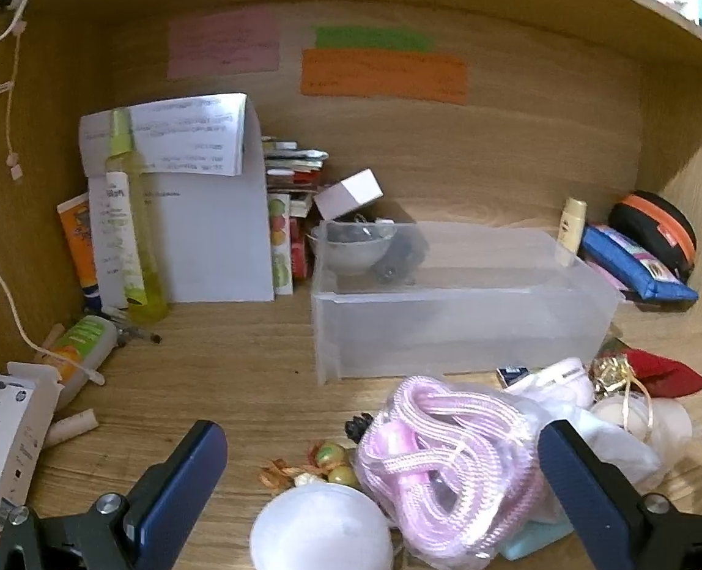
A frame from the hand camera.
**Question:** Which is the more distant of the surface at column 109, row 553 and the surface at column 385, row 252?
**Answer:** I'd go with the surface at column 385, row 252.

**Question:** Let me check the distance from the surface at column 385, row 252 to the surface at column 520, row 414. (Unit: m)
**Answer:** Roughly 0.285 meters in a straight line.

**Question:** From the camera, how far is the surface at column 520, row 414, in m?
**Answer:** Depth: 0.136 meters.

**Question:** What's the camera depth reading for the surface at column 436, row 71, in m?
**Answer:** Roughly 0.415 meters.

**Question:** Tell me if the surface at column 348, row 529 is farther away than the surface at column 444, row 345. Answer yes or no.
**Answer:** No.

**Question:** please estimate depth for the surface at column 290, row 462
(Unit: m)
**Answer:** Somewhere near 0.213 meters.

